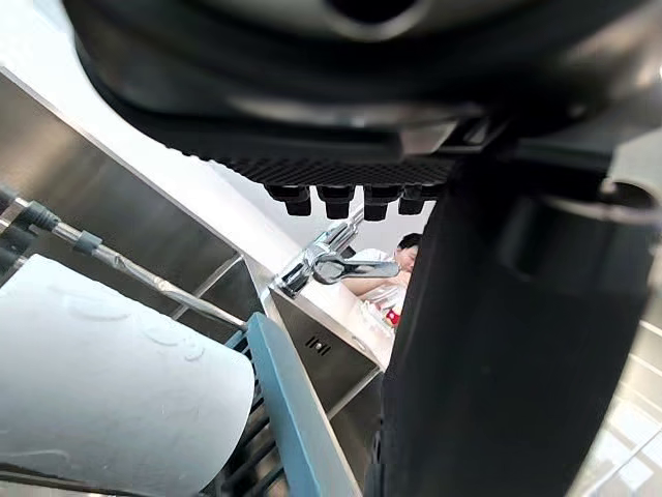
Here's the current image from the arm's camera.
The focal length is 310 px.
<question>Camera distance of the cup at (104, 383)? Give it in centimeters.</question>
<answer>Around 11.8 centimeters.</answer>
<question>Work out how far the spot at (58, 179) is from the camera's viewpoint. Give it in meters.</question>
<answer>That's 0.281 meters.</answer>
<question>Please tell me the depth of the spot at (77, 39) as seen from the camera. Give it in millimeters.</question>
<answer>I'd estimate 42 millimeters.</answer>
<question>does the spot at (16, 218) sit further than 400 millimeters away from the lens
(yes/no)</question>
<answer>no</answer>
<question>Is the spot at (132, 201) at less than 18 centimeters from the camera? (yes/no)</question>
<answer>no</answer>
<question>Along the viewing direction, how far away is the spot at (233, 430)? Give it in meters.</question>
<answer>0.153 meters.</answer>
